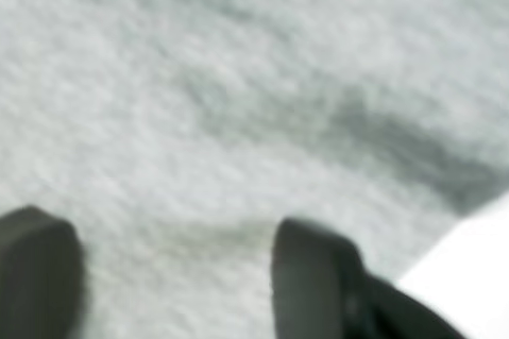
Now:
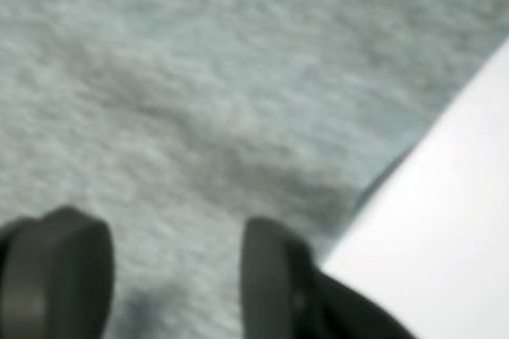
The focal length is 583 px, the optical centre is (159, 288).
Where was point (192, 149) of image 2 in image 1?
[288, 77]
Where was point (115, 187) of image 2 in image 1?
[171, 110]
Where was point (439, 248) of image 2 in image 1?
out of view
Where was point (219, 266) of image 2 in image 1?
hidden
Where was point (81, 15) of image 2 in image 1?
out of view
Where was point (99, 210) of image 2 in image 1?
[147, 140]
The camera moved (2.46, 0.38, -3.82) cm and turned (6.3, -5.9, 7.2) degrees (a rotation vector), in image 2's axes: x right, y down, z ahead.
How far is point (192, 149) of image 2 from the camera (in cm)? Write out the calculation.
Match in image 1: (288, 77)
Lens distortion: small
Corrected for the turn = (288, 77) rotated by (-6.3, 5.9, -7.2) degrees = (323, 125)
Disparity in x = 323 - 192 = 131 px
Pixels from centre = 323 - 159 = 164 px
Depth = (focal length * move right - pixels from centre * move ahead) / disparity = (583 * 2.46 - 164 * (-3.82)) / 131 = (1434.18 - (-626.48)) / 131 = 2060.66 / 131 = 15.7 cm
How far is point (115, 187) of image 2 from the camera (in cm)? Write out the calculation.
Match in image 1: (171, 110)
Lens distortion: small
Corrected for the turn = (171, 110) rotated by (-6.3, 5.9, -7.2) degrees = (212, 173)
Disparity in x = 212 - 115 = 97 px
Pixels from centre = 212 - 159 = 53 px
Depth = (focal length * move right - pixels from centre * move ahead) / disparity = (583 * 2.46 - 53 * (-3.82)) / 97 = (1434.18 - (-202.46)) / 97 = 1636.64 / 97 = 16.9 cm
